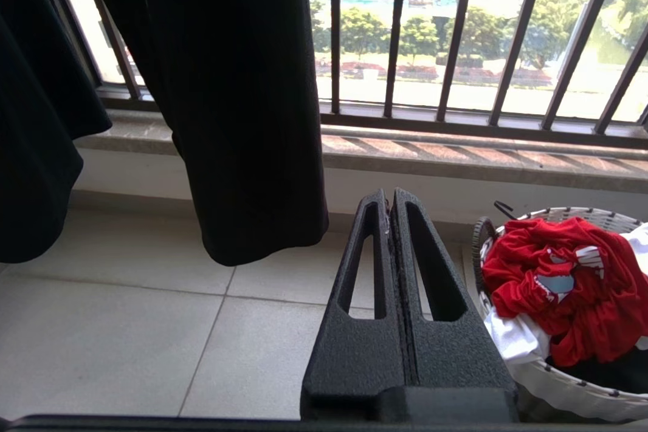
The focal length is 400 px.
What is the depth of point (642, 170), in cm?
92.2
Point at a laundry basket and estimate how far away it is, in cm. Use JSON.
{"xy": [562, 399], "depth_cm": 55.1}
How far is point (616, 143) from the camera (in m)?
0.93
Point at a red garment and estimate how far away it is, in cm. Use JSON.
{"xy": [594, 318], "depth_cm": 51.6}
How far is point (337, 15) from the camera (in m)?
0.81
